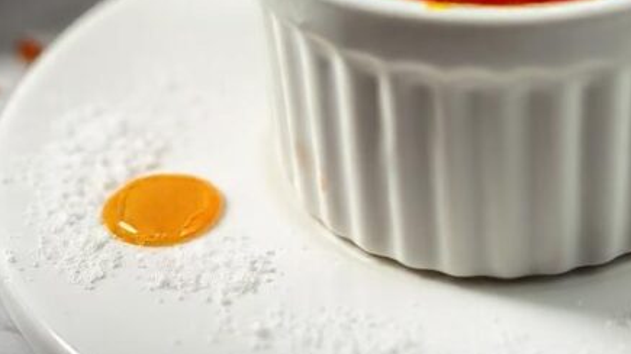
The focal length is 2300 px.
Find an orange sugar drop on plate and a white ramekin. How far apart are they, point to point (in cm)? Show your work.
Orange sugar drop on plate: pixel (161, 209), depth ≈ 38.9 cm
White ramekin: pixel (506, 74), depth ≈ 36.3 cm
Difference in the image plane ≈ 6.3 cm
Depth difference = 38.9 - 36.3 = 2.6 cm
Total distance = √(difference in the image plane² + depth difference²) = √(6.3² + 2.6²) = 6.8 cm
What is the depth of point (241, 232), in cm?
38.5
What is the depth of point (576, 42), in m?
0.361
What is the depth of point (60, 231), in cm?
38.4
